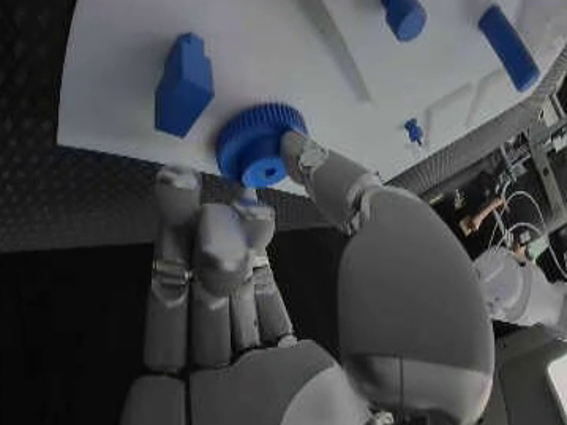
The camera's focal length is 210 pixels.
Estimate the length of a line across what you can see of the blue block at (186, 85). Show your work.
Actual size ≈ 3.1 cm
Opposite edges: (171, 135), (201, 38)
Size in pixels = sqrt((201 - 171)^2 + (135 - 38)^2) = 102 px
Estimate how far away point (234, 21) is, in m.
0.07
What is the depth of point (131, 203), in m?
0.14
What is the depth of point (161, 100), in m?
0.06
